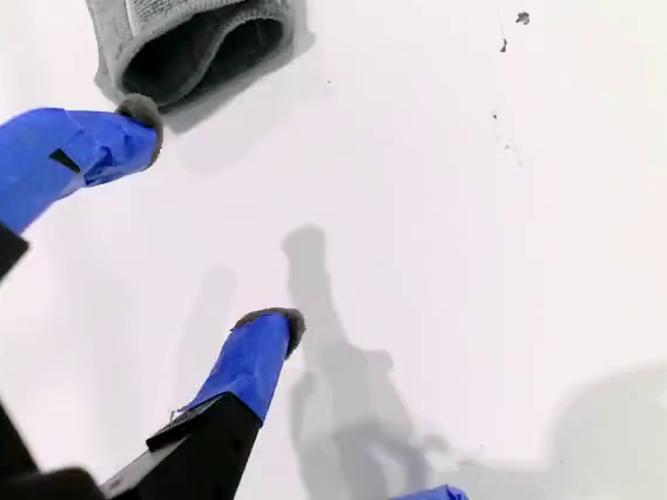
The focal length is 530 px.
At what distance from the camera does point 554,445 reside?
15.9 centimetres

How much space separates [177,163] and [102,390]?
4.81 inches

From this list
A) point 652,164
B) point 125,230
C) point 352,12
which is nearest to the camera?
point 652,164

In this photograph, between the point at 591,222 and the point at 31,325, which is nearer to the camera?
the point at 591,222

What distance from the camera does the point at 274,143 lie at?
21.8cm

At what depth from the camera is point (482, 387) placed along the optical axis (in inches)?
6.72

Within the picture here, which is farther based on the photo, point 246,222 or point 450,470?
point 246,222

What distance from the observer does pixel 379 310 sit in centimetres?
19.1

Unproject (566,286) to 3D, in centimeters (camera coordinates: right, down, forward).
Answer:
(6.8, 1.1, 15.8)

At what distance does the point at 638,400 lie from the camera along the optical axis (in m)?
0.148

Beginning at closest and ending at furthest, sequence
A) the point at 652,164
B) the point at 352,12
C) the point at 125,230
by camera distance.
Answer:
the point at 652,164
the point at 352,12
the point at 125,230

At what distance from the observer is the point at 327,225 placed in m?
0.204

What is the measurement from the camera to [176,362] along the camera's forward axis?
0.803 ft

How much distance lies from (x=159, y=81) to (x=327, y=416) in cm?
16.5

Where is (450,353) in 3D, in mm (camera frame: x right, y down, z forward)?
(39, 35, 176)

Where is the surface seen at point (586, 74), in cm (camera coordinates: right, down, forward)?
(7.3, -5.1, 15.6)

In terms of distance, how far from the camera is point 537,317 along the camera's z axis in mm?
162

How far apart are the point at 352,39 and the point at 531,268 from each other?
105mm

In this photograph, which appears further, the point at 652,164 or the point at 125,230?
the point at 125,230

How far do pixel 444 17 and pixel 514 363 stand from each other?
0.378ft

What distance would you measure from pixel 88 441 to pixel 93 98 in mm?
182

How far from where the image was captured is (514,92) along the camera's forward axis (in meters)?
0.167

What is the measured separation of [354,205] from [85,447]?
18.8cm
